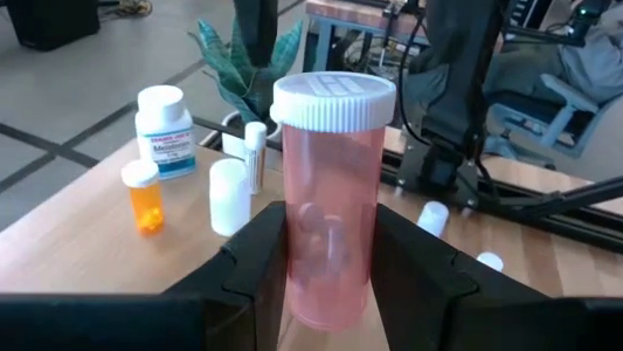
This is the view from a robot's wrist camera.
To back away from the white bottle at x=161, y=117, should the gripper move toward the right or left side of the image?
Right

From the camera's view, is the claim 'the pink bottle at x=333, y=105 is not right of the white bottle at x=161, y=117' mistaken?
Yes

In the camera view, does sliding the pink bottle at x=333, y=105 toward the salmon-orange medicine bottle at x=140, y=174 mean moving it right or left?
Left

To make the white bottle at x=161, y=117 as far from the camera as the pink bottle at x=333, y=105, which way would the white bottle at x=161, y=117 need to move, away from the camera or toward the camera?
Toward the camera

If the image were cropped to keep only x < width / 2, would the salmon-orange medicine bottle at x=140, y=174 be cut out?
No

